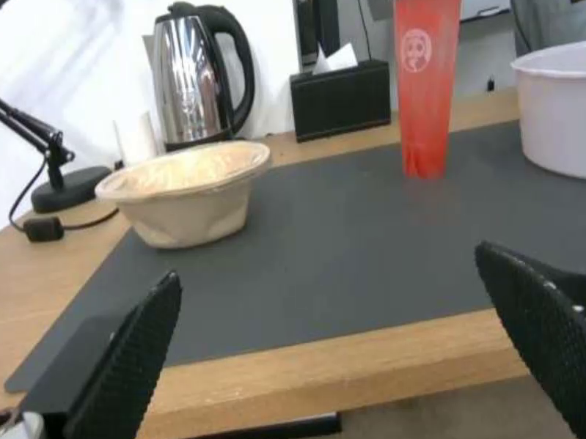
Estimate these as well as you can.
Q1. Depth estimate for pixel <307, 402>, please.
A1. Approx. 22.0 cm

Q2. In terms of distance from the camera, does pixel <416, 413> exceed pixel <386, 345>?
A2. Yes

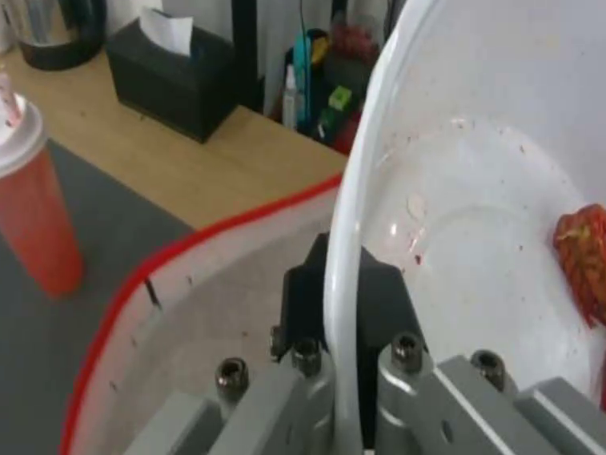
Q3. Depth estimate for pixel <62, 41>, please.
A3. Approx. 77.1 cm

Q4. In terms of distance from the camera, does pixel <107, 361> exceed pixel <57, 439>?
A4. No

